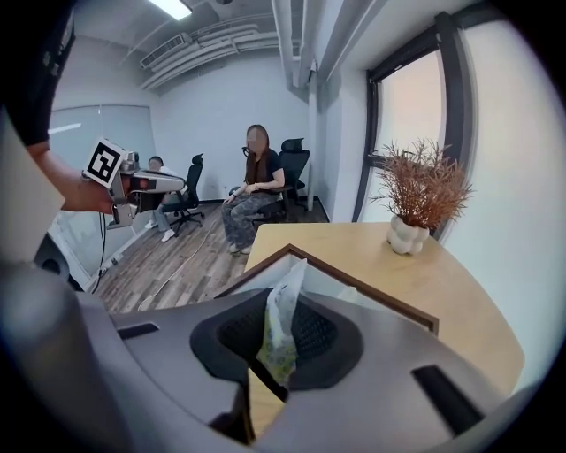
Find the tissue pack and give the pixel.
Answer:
(280, 328)

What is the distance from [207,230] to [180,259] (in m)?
0.610

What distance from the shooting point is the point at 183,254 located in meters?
1.421

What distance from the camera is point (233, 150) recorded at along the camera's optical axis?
2173mm

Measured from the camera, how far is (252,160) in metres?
1.178

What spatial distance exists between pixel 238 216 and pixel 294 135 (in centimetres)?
172.5

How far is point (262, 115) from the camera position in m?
1.838

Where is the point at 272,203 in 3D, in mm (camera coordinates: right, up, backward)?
(-102, 234, -1397)

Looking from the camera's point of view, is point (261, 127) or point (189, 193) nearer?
point (261, 127)

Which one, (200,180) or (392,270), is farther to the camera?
(200,180)

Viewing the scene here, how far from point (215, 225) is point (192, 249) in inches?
22.58

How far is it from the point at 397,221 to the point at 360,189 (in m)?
1.221

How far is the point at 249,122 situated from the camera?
190.5cm

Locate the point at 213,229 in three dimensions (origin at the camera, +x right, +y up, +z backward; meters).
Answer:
(-1.026, -0.065, -1.867)

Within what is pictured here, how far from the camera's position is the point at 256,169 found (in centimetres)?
120.2

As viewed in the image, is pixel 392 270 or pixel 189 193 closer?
pixel 392 270

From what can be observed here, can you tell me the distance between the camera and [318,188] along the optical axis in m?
2.401

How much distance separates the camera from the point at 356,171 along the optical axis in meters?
1.223
